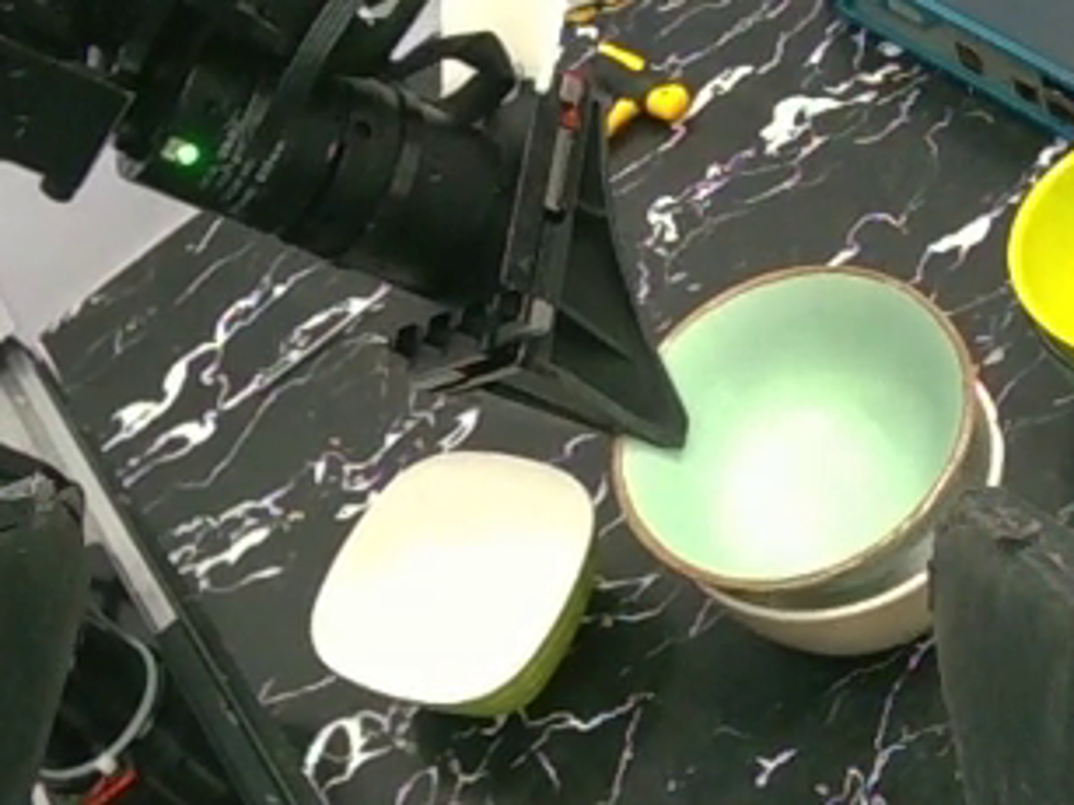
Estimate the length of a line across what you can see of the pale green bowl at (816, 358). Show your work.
True span ≈ 12.0 cm
Edges: (723, 589), (876, 274)
Apparent span = √((876 − 723)² + (589 − 274)²) = 350 px
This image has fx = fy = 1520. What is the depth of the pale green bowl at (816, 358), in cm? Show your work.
Depth = focal length × true span ÷ apparent span = 1520 × 12.0 ÷ 350 = 52.1 cm
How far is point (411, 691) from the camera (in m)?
0.547
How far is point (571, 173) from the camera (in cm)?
48.0
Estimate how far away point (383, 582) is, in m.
0.579
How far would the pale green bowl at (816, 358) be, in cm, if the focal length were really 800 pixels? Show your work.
Depth = focal length × true span ÷ apparent span = 800 × 12.0 ÷ 350 = 27.4 cm
